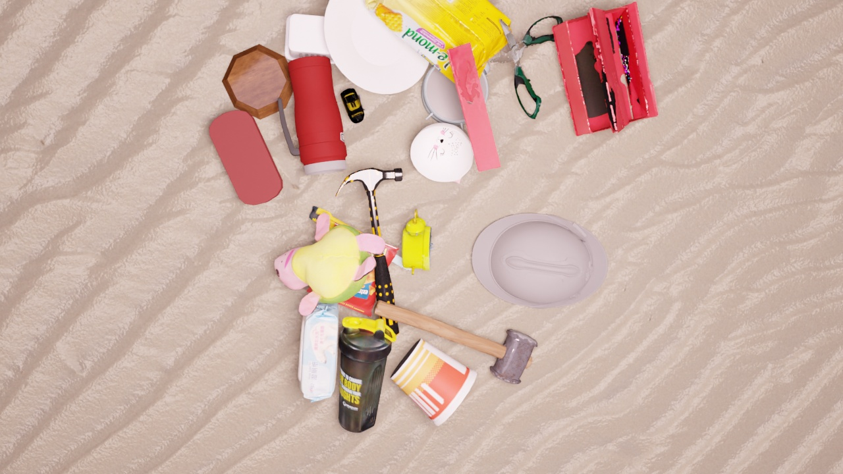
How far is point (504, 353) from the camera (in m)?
1.106
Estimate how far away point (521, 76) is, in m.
1.093
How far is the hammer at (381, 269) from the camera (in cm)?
110.2
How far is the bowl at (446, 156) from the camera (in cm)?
110.8
